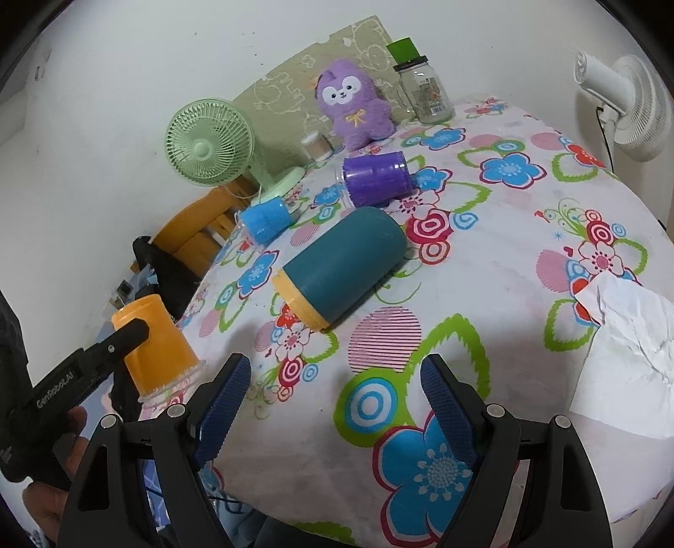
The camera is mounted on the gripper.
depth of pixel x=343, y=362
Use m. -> 0.191 m
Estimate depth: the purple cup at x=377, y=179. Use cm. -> 26.7 cm
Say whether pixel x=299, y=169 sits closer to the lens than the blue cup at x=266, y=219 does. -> No
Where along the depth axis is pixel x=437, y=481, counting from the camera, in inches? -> 4.0 in
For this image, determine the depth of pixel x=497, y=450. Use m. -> 0.050 m
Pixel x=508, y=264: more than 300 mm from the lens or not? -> No
